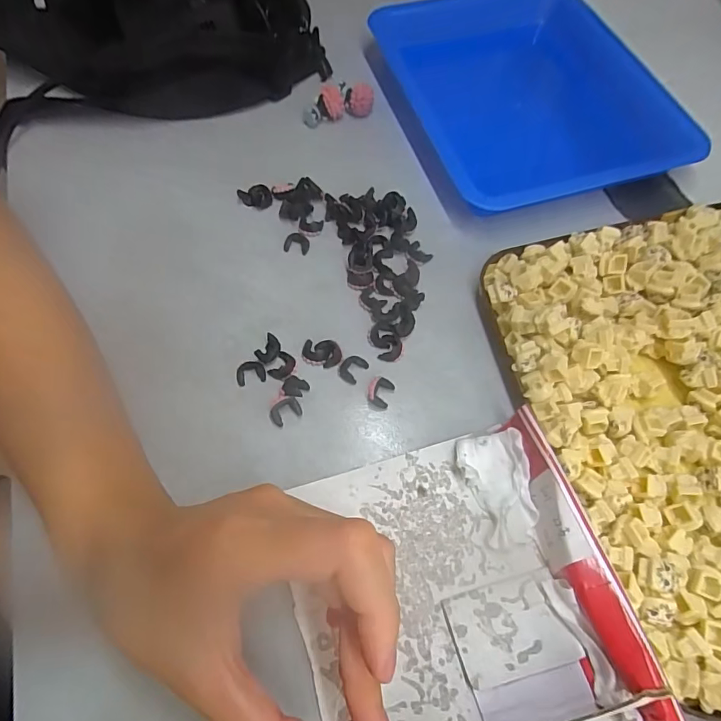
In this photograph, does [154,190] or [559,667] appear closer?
[559,667]

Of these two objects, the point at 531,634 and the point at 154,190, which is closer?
the point at 531,634

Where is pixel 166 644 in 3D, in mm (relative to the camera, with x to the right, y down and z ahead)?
(-64, 93, 149)

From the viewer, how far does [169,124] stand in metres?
0.353

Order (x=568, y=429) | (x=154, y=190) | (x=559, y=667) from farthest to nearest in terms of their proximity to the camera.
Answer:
(x=154, y=190)
(x=568, y=429)
(x=559, y=667)

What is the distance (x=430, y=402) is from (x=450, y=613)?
0.338 ft

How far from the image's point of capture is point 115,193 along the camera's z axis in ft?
1.072

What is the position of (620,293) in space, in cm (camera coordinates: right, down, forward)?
(14.7, -3.7, 27.4)

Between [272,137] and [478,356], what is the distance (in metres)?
0.222

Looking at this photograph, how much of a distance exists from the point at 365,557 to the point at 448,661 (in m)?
0.107

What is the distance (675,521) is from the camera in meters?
0.218

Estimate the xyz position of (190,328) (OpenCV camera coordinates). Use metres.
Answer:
(-0.099, -0.018, 0.276)

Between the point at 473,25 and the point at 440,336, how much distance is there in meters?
0.280

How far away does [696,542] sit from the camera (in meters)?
0.217

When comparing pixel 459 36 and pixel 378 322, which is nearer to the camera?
pixel 378 322

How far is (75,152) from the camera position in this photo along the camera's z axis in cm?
34.4

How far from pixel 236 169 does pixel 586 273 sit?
0.237 metres

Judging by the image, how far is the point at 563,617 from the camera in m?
0.198

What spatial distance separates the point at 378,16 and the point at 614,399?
0.328 meters

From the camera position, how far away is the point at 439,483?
0.234 m

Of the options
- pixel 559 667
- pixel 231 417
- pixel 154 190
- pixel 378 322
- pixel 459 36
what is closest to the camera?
pixel 559 667

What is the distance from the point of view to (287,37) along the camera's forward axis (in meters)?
0.366

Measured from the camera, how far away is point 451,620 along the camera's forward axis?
0.663ft
